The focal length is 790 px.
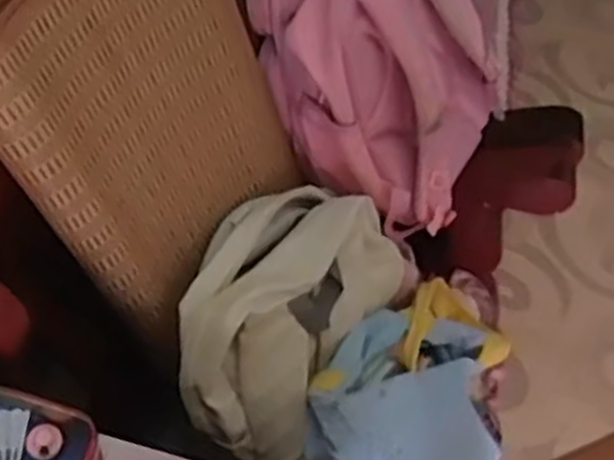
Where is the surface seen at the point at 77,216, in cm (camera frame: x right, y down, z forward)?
(-21.9, -1.3, 73.5)

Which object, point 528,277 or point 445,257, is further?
point 528,277

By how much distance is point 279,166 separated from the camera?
1.012 metres

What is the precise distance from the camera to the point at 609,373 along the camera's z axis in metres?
1.562

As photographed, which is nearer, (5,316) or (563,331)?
(5,316)

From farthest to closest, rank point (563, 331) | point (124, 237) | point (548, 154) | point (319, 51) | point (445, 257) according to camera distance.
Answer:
point (563, 331)
point (445, 257)
point (548, 154)
point (319, 51)
point (124, 237)

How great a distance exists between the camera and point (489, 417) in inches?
45.68

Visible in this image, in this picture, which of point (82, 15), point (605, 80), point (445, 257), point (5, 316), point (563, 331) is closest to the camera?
point (5, 316)

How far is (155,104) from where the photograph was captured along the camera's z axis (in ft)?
2.688

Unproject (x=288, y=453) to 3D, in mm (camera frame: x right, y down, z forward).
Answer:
(-22, 244, 878)

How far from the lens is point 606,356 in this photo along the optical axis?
1608mm

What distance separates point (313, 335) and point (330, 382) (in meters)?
0.056

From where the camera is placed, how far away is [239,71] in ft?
2.976

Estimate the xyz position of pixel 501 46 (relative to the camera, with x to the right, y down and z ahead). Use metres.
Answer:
(0.387, -0.372, 1.648)

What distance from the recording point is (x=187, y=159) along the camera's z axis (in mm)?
886

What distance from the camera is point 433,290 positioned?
1.130 metres

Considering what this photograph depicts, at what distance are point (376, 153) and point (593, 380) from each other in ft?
2.589

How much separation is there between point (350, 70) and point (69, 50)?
353 mm

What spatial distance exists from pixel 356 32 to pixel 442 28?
20.2 centimetres

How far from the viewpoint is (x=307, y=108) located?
99.9cm

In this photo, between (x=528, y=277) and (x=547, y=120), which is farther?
(x=528, y=277)

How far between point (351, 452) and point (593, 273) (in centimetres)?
104.2

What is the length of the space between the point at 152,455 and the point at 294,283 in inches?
11.82
